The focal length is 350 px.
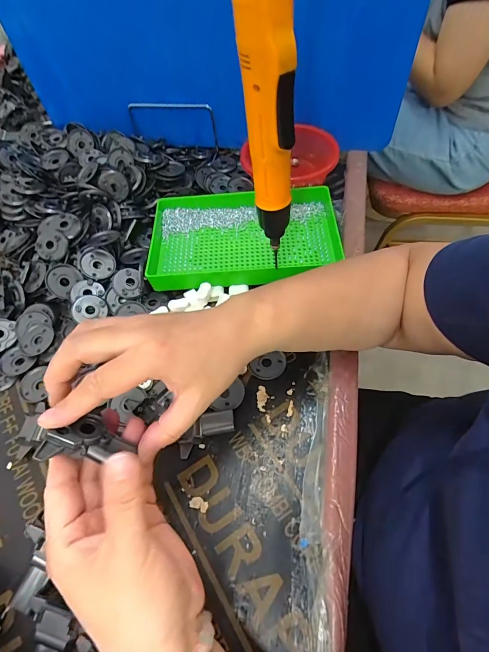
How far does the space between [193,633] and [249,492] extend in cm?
12.7

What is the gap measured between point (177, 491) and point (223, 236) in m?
0.327

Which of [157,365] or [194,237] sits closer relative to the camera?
[157,365]

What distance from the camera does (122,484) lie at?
0.688 feet

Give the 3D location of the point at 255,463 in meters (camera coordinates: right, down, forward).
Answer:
(0.010, 0.134, 0.339)

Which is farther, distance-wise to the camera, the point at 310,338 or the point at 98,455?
the point at 310,338

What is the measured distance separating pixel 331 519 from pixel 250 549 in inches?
2.98

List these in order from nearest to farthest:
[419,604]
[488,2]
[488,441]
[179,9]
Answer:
[488,441] < [419,604] < [179,9] < [488,2]

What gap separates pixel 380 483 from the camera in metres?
0.364

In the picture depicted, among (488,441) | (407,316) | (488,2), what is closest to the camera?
(488,441)

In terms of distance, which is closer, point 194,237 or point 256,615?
point 256,615

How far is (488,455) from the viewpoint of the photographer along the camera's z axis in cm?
21.6

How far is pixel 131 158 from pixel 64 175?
0.330 feet

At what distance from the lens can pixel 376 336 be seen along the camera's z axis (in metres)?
0.347

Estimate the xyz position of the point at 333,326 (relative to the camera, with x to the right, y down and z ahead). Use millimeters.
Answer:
(84, 1, 326)

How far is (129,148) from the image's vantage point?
1.723 ft

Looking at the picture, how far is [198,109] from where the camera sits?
22.08 inches

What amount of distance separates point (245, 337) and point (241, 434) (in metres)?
0.138

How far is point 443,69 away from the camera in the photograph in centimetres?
68.3

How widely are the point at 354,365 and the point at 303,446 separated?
10.6 centimetres

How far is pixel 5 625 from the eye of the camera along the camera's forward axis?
282 mm

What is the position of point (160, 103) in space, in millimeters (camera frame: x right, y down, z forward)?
(-136, -362, 563)

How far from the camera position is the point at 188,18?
0.390 meters
